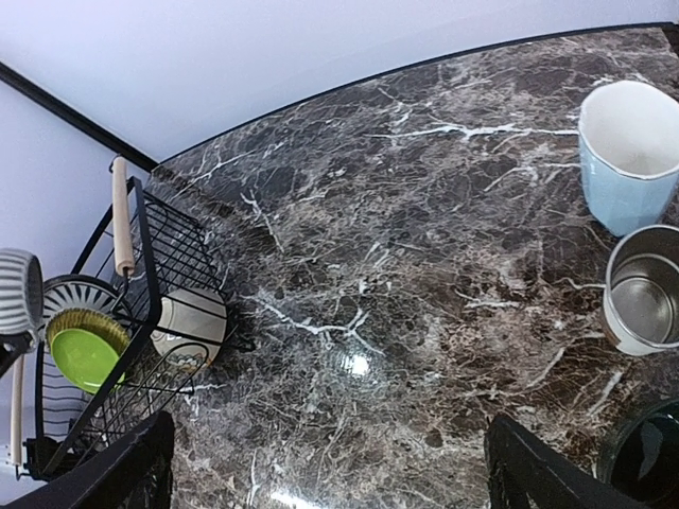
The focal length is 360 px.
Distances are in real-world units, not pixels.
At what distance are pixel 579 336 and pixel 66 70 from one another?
98.3 cm

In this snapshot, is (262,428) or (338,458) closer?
(338,458)

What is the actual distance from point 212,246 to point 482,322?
0.425 meters

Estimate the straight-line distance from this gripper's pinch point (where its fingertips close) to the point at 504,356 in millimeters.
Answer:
228

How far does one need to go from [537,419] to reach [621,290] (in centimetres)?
12.3

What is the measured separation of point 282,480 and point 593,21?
677 millimetres

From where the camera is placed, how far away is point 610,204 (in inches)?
7.78

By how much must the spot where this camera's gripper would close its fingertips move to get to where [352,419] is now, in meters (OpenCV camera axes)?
(0.021, 0.104, 0.228)

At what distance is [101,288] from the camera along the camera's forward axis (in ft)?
1.764

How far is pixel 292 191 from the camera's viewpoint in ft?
1.639

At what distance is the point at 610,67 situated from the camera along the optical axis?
28.8 cm

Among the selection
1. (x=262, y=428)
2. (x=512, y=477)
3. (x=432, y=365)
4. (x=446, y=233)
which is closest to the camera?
(x=512, y=477)

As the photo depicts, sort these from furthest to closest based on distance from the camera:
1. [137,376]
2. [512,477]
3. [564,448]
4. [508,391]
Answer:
[137,376] → [508,391] → [564,448] → [512,477]

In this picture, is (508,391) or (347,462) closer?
(508,391)

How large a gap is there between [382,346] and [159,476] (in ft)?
0.902

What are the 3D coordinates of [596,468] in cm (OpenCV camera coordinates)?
(20.0, 15.9, 18.8)

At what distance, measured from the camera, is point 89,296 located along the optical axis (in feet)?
1.757

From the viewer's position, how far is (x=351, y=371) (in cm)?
34.3

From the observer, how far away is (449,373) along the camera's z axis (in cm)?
28.9

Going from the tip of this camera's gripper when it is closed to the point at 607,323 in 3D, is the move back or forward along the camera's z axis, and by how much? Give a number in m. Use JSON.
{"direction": "forward", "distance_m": 0.106}

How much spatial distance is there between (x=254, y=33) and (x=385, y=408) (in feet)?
1.786

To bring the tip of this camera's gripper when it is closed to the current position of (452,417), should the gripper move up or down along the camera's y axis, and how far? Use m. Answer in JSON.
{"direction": "down", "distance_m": 0.084}

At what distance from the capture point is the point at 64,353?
0.517 metres

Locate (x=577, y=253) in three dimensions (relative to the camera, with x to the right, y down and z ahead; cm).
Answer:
(21.1, -0.1, 26.0)

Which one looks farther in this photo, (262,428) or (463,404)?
(262,428)

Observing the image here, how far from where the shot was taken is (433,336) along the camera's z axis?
31.1 centimetres

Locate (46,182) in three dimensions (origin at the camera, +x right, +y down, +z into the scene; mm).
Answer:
(-695, -177, 691)
